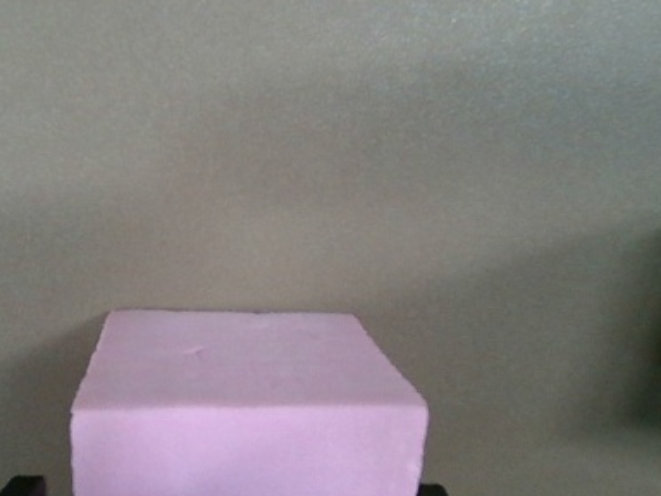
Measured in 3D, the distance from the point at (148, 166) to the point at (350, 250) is 55mm.
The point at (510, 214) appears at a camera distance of 181mm.
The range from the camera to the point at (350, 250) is 173mm.
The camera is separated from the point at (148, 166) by 158mm.
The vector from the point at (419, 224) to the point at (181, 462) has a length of 91mm.
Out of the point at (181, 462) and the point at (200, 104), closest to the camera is the point at (181, 462).
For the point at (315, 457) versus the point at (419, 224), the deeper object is the point at (419, 224).
